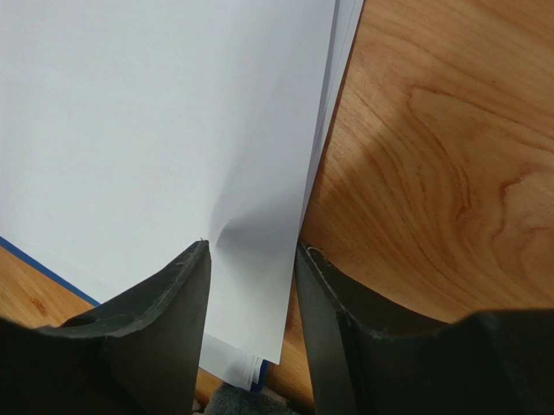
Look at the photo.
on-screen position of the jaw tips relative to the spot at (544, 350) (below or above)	above
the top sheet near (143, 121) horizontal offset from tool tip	50 millimetres left
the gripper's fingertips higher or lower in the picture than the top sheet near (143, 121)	lower
